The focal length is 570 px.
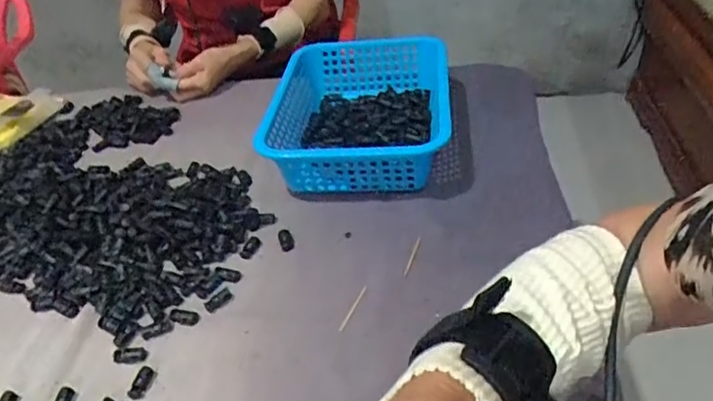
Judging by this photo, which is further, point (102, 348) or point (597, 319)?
point (102, 348)

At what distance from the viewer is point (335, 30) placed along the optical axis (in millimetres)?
1086

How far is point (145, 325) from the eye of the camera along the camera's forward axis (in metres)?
0.54

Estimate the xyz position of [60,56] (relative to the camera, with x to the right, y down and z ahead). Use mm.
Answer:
(-883, -431, 1691)

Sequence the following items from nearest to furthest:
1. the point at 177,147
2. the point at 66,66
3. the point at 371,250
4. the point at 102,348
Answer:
1. the point at 102,348
2. the point at 371,250
3. the point at 177,147
4. the point at 66,66

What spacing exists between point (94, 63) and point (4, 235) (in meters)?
1.14

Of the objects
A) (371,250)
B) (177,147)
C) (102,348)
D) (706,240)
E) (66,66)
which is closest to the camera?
(706,240)

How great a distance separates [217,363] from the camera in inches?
19.89

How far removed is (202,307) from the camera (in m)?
0.56

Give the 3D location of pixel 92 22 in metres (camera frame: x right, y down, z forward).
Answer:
(-0.727, -0.490, 1.557)

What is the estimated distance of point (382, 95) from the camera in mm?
816

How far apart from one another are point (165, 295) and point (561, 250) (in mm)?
415

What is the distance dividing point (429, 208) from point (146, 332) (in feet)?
1.07

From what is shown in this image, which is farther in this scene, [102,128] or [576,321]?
[102,128]

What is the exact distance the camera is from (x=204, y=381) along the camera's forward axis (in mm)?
492

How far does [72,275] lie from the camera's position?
60.1 cm

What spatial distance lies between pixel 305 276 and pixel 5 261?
1.117ft

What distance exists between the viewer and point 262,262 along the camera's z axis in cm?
59.7

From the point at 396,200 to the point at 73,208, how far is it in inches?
14.75

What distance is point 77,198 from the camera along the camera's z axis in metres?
0.67

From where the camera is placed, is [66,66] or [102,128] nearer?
[102,128]

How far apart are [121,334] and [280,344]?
156mm

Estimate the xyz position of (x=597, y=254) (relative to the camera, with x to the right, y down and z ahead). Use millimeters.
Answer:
(121, 27, 286)
